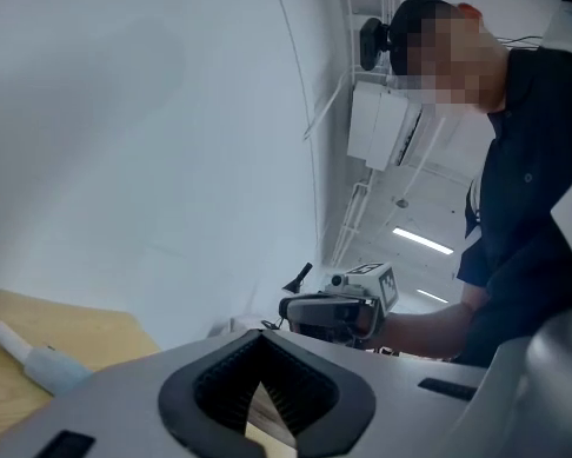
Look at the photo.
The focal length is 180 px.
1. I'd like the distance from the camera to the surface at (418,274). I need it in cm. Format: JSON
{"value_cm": 581.0}
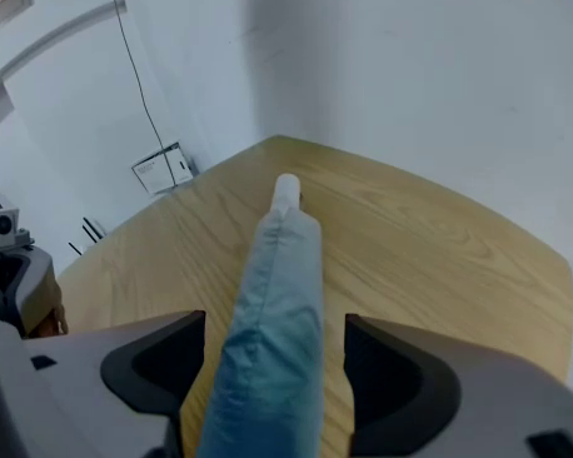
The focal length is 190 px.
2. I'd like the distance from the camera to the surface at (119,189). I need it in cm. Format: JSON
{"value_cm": 78.7}
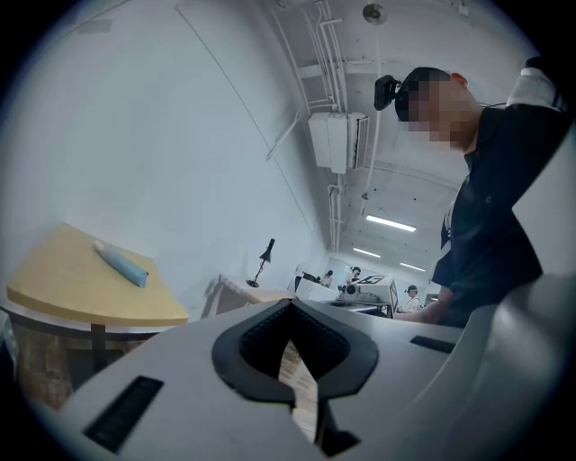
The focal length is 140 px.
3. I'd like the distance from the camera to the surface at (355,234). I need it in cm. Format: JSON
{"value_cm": 607.5}
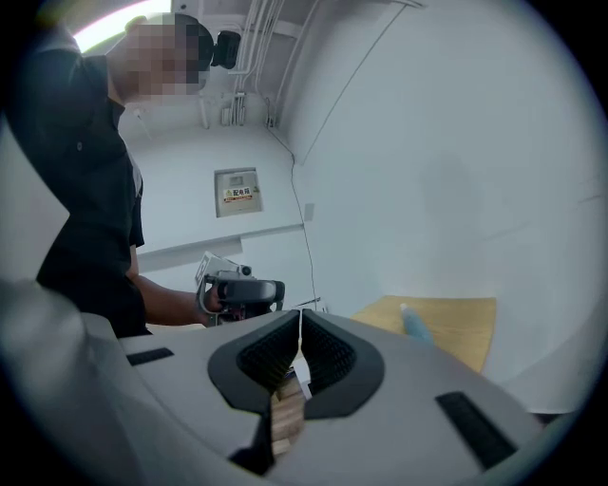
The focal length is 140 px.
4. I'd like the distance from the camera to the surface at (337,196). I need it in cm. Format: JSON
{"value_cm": 108.6}
